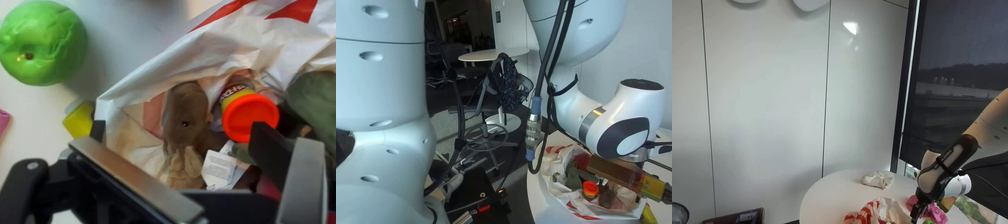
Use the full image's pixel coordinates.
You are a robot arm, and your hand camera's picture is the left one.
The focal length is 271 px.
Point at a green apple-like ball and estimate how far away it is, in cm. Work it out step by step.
Location: (42, 42)
Opposite edges: (3, 66), (80, 18)
Size in pixels = sqrt((80 - 3)^2 + (66 - 18)^2) = 91 px
True size ≈ 7.9 cm
Distance from the camera = focal length * true size / size in pixels = 271 * 7.9 / 91 = 23.5 cm
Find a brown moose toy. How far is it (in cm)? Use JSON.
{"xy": [186, 117], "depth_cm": 26.8}
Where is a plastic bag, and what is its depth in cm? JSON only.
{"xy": [263, 39], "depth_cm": 24.7}
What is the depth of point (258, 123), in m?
0.16
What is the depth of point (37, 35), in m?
0.22
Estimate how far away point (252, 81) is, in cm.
26.7
